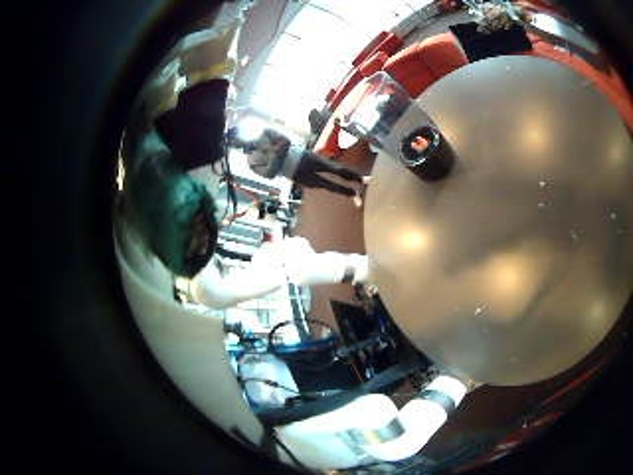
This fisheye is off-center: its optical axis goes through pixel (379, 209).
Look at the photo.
Query: Could you estimate how far point (378, 76) is from the camera?
Result: Roughly 18.4 centimeters
Query: How much distance lies between point (323, 101) and point (374, 246), point to point?
Result: Roughly 519.9 centimeters
Query: Give me the range from the camera to point (467, 266).
Result: Roughly 25.8 centimeters
Query: Looking at this photo, is point (335, 153) or point (323, 101) farther from where the picture was taken?
Result: Point (323, 101)
Query: what is distance of point (374, 246) to the camera
Result: Roughly 46.5 centimeters
Query: Let me know how far beyond point (436, 181) point (277, 149) sits along the viewing direction.
Result: Roughly 73.4 centimeters
Query: Let me check the distance from point (277, 149) to point (335, 153).
Result: Roughly 165.2 centimeters
Query: How far is point (436, 181) from point (378, 76)?
Result: Roughly 26.7 centimeters
